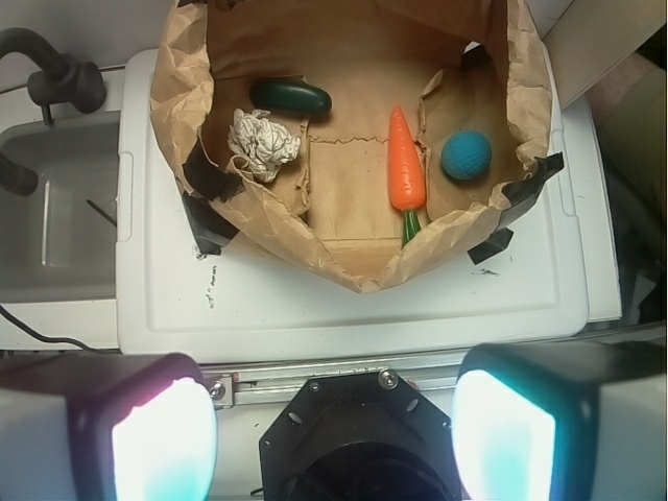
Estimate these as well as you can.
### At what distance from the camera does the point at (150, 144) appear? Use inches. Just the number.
11.8

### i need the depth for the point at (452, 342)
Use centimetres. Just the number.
28.5

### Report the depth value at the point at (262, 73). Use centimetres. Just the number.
30.2

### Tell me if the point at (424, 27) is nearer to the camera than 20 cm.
no

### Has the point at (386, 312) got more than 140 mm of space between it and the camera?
yes

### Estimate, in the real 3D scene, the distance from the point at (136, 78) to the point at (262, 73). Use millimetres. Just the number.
120

